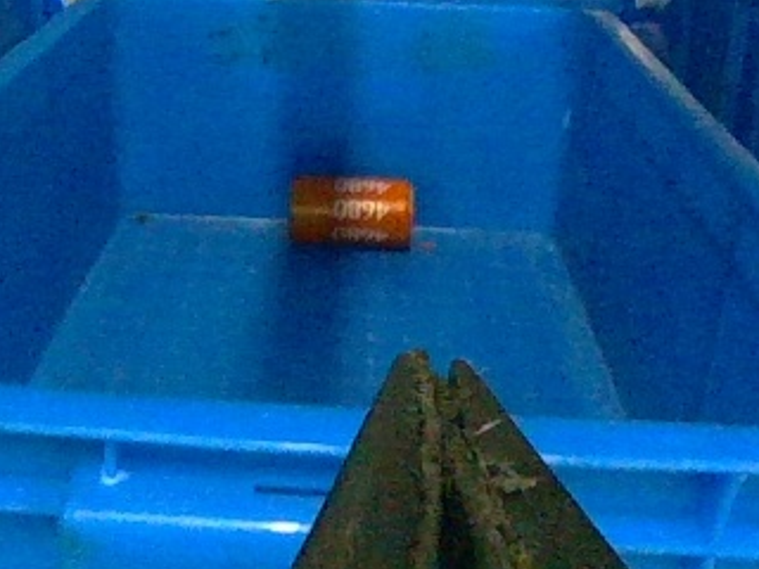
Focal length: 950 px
Please report the distance between the lens and the deep blue plastic crate. Give it in inches. Leave out the unit. Answer: 7.9
how long is the small orange cylindrical cap
Give it in inches. Leave out the unit. Answer: 3.1
I need the width of the small orange cylindrical cap. Give it in inches. Leave out the unit. Answer: 1.7
distance from the deep blue plastic crate to the small orange cylindrical cap in inches? Leave out the unit. Answer: 15.6
